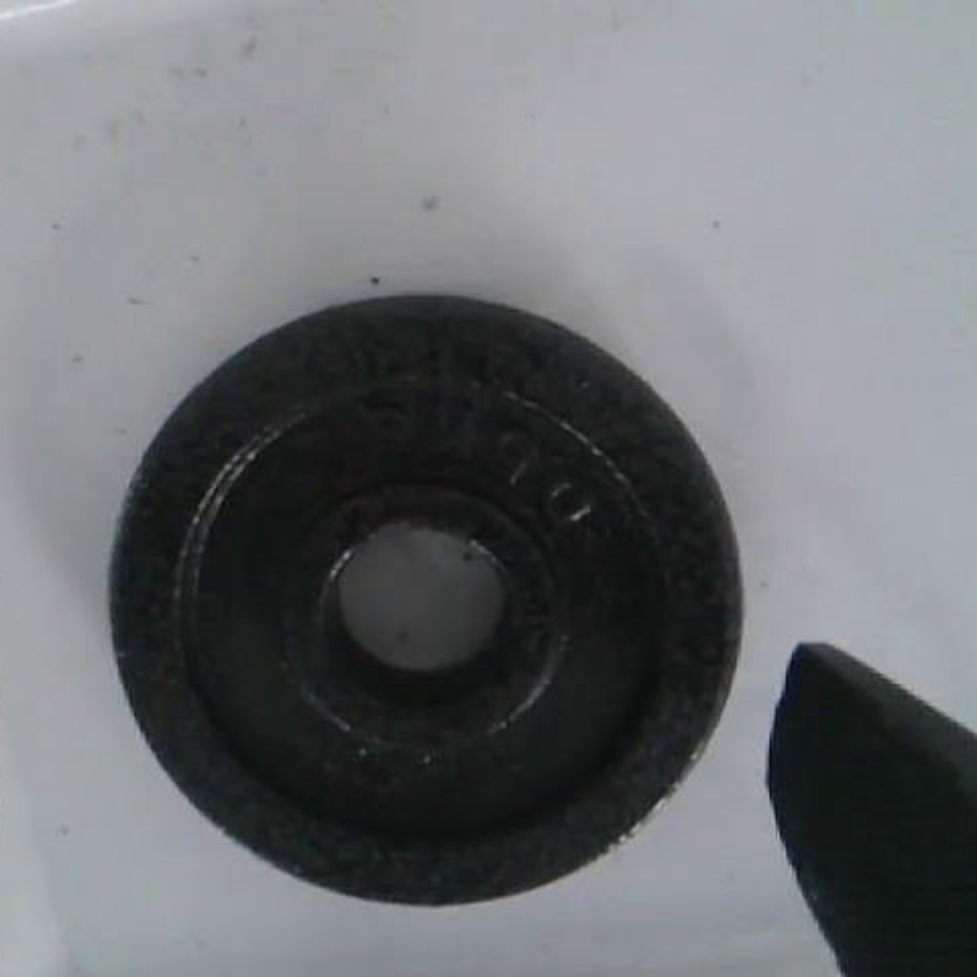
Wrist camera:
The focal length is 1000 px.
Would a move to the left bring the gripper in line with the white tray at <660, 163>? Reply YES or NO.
NO
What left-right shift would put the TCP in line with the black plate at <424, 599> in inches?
right by 0.2 in
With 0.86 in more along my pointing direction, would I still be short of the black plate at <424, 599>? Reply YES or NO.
YES
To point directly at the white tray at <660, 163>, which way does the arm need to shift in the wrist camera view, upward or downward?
up
